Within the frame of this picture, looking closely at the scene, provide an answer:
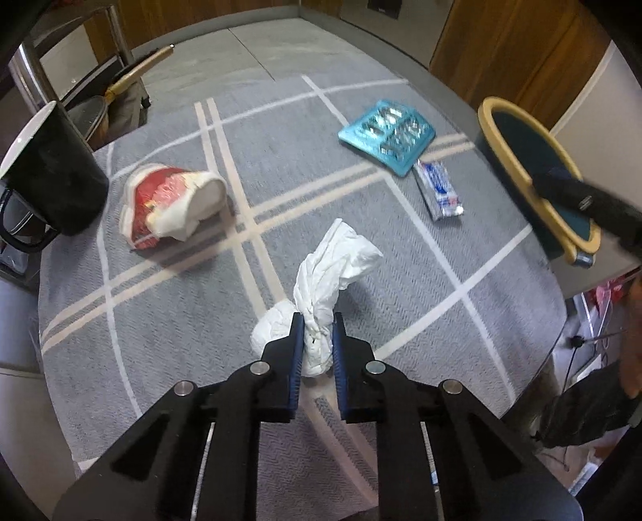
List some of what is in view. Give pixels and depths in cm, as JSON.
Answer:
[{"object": "teal blister pack", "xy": [387, 134], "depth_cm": 20.1}, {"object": "crushed red-and-white cup", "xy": [173, 206], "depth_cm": 12.5}, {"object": "grey checked tabletop", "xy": [181, 341], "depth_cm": 13.7}, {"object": "crumpled white tissue", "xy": [333, 273], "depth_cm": 12.1}, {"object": "small sachet", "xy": [439, 190], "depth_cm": 17.8}]

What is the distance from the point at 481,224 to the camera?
7.24 inches

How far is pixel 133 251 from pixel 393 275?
19.9 centimetres

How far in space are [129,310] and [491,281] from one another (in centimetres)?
28.1

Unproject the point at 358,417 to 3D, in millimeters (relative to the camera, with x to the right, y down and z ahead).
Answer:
(12, 46, 62)

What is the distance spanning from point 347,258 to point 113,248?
18.6cm

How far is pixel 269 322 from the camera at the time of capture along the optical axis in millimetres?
134

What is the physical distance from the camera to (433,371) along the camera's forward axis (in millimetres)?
140

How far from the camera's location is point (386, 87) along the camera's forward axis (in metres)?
0.245

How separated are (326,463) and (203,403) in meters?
0.105

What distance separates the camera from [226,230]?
168 millimetres

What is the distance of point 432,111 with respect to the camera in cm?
23.5

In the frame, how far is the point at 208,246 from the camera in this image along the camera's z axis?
163 millimetres

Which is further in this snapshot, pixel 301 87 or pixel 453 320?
pixel 301 87

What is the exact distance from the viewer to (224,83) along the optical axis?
0.590m

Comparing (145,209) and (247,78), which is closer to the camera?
(145,209)

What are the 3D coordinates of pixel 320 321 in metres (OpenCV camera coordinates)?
(0.001, 0.028, 0.115)
